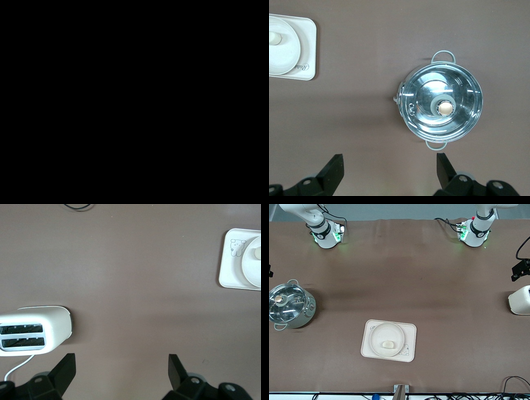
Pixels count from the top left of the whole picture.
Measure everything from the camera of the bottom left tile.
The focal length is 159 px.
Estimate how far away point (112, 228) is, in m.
0.589
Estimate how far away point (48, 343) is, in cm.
47.0
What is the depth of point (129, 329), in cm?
63.8
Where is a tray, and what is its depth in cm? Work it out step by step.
Pixel: (230, 270)
Opposite edges: (239, 288), (244, 229)
Apparent size = sqrt((244 - 239)^2 + (288 - 229)^2) = 59 px
Physical size ≈ 22.2 cm
Depth = focal length * physical size / apparent size = 159 * 22.2 / 59 = 59.8 cm
